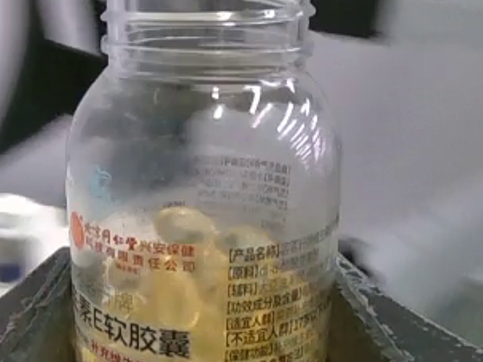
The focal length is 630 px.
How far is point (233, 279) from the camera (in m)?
0.10
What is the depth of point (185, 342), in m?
0.10
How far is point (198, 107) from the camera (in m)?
0.10
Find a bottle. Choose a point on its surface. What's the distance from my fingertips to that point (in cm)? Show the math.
Where the fingertips would meet: pixel (205, 262), depth: about 14.9 cm
Bottle: pixel (201, 155), depth: about 9.7 cm
Ahead = object depth - fingertip depth = 9.7 - 14.9 = -5.2 cm
Right of the fingertips: about -0.1 cm
Down from the fingertips: about -2.3 cm
Straight-line distance = sqrt(ahead^2 + right^2 + down^2) = sqrt((-5.2)^2 + (-0.1)^2 + (-2.3)^2) = 5.7 cm
